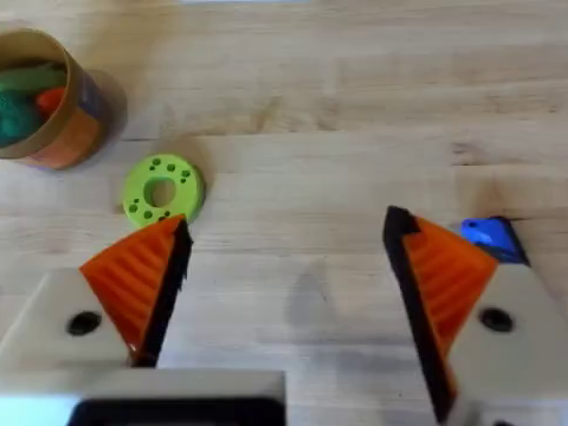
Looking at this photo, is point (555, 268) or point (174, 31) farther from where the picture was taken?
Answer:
Point (174, 31).
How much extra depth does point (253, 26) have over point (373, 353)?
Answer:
Roughly 4.1in.
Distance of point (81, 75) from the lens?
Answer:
17.8in from the camera.
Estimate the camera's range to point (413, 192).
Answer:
Looks like 17.9in.
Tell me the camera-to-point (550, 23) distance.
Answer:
18.9in from the camera.
